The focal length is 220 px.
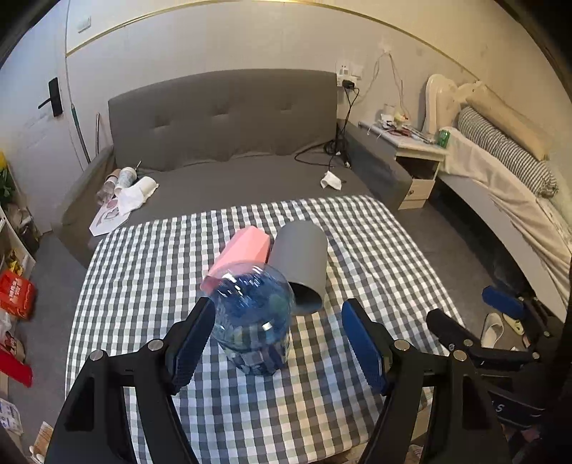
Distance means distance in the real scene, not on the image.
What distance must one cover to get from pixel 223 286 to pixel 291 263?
93mm

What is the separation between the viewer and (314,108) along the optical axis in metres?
0.92

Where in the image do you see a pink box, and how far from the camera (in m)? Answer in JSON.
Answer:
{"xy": [246, 250], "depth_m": 0.253}

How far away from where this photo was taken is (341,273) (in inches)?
11.74

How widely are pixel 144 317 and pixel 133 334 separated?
0.093 feet

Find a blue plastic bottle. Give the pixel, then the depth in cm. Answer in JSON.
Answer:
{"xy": [251, 317], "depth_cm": 14.0}

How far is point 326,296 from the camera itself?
0.27 metres

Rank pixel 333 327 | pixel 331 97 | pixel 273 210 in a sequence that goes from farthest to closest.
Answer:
1. pixel 331 97
2. pixel 273 210
3. pixel 333 327

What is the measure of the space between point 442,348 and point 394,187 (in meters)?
0.67

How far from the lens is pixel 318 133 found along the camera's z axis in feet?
3.29

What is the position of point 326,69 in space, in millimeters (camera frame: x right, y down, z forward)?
(257, -927, 870)

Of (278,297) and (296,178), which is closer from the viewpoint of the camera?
(278,297)

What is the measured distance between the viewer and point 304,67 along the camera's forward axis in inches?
33.70

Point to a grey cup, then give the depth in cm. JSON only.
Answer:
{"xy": [302, 262], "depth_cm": 22.6}

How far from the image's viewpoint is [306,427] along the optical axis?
0.526ft

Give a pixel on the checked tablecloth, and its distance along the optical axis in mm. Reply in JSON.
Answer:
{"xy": [142, 271], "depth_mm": 287}

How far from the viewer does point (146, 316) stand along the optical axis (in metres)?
0.24

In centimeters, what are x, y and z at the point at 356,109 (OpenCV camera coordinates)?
(46.4, -80.0, 106.9)

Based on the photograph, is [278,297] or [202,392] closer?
[278,297]

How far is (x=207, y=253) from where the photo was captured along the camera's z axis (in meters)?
0.32
